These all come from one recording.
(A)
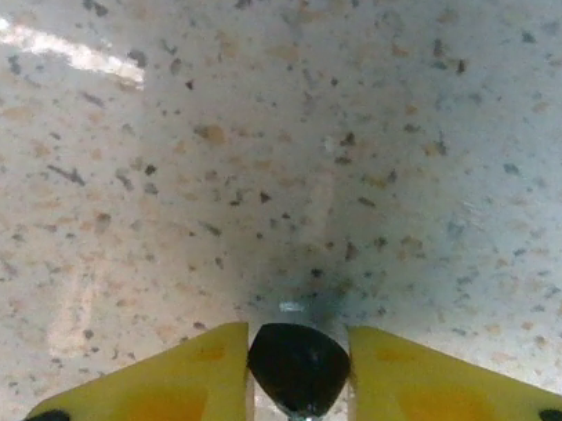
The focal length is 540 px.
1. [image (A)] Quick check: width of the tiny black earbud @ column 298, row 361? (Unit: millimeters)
Roughly 16 mm.
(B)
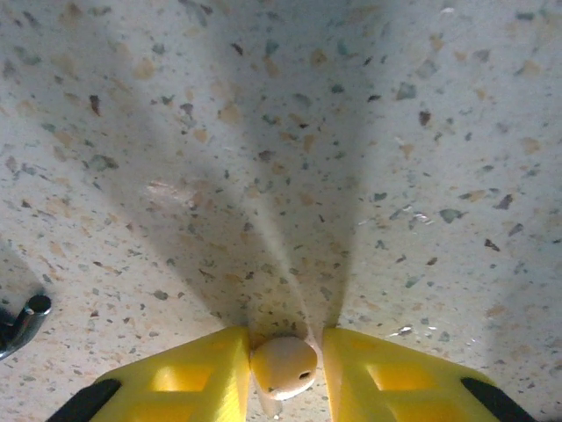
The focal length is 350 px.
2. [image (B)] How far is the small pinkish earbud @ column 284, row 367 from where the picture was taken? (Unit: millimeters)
Roughly 82 mm.
